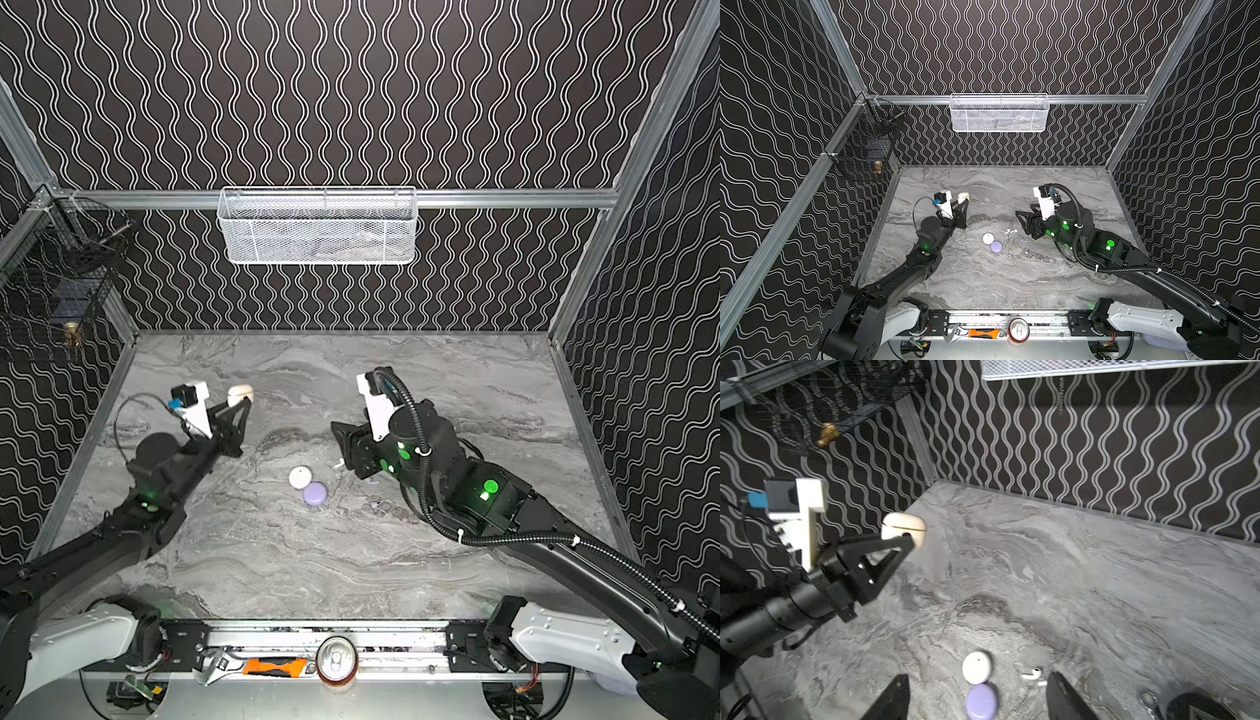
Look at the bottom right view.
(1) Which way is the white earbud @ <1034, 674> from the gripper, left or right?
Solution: Right
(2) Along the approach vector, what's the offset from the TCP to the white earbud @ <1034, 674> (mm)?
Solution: Roughly 186 mm
